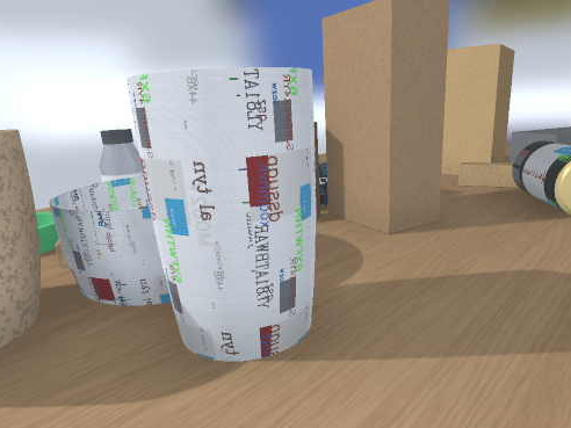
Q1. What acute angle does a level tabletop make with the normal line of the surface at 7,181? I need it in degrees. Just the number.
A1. 1

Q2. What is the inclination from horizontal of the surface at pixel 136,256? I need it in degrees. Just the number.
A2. 85

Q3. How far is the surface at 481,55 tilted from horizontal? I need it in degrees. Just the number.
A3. 90

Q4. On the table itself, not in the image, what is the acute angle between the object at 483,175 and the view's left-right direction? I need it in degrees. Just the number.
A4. 28

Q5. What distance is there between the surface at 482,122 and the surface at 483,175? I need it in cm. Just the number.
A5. 10.4

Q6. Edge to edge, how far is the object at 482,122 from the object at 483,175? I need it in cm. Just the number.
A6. 5.1

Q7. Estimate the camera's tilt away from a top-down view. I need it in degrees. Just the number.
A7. 75

